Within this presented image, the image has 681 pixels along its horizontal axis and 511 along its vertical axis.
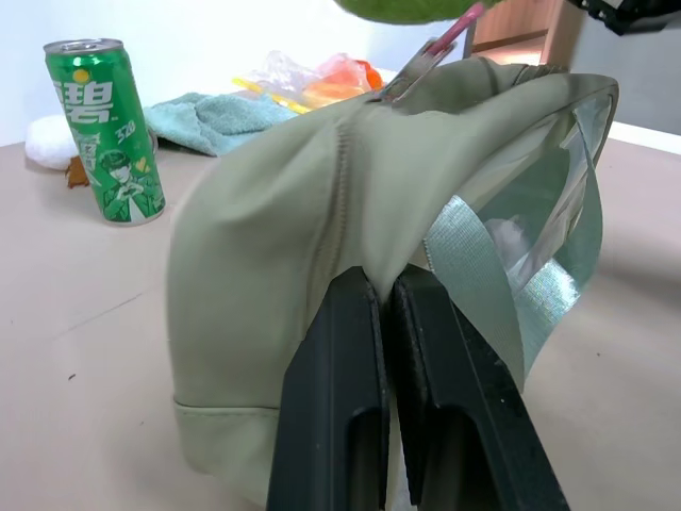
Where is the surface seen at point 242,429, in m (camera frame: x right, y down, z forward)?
(-0.030, 0.053, 0.127)

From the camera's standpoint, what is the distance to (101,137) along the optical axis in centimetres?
31.3

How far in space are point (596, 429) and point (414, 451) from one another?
191 mm

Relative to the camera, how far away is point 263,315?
0.380 ft

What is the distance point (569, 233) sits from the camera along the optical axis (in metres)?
0.215

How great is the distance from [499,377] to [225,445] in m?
0.101

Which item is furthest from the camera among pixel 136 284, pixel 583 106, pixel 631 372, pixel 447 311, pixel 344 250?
pixel 136 284

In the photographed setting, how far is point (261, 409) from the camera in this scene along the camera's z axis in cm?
12.3

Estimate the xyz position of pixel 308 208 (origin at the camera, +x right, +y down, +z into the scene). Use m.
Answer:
(-0.008, -0.012, 0.105)

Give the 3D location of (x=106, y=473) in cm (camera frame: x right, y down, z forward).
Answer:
(-10.6, 9.9, 18.7)

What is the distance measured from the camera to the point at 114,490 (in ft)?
0.594

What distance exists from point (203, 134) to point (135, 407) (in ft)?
1.167

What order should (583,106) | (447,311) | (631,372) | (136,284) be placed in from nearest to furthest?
(447,311)
(583,106)
(631,372)
(136,284)

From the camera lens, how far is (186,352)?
0.402ft

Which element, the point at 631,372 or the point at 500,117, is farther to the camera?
the point at 631,372

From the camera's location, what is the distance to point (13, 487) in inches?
7.16

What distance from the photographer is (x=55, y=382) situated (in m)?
0.227

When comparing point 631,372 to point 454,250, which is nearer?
point 454,250

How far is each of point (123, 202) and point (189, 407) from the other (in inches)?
10.66

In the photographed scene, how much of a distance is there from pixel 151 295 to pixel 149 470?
130mm

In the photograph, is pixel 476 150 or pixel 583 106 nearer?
pixel 476 150

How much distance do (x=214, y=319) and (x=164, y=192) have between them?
336mm

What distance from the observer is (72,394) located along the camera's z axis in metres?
0.220
